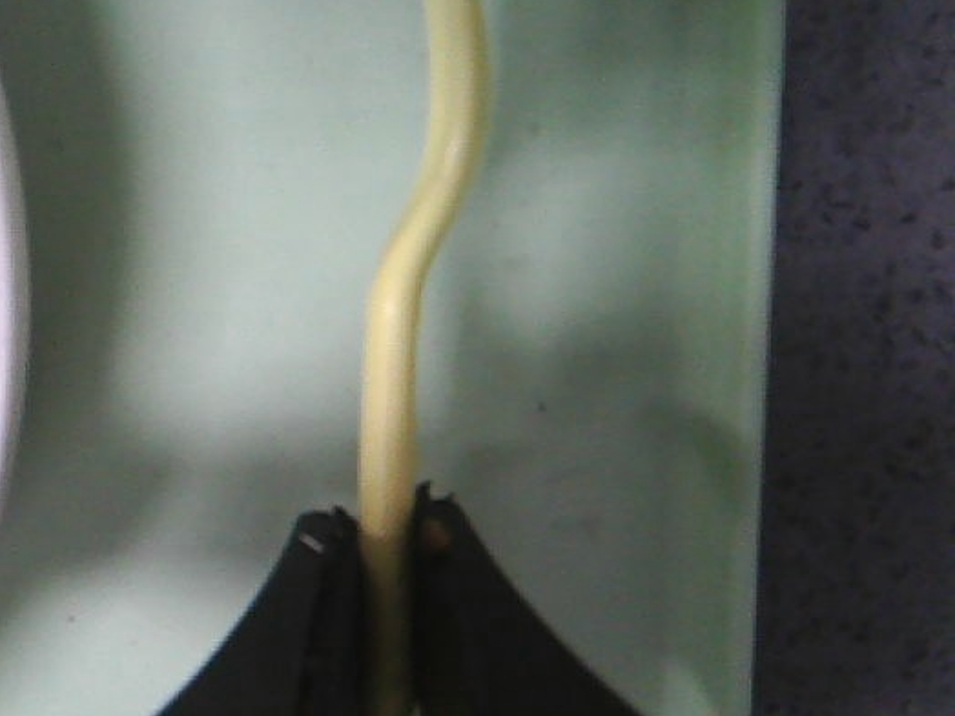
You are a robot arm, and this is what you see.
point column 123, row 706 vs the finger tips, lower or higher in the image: Lower.
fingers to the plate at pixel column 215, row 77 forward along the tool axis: 0.04 metres.
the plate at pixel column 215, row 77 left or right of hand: Left.
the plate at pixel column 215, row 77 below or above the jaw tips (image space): Above.
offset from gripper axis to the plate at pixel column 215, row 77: 0.03 metres to the left and 0.06 metres up.
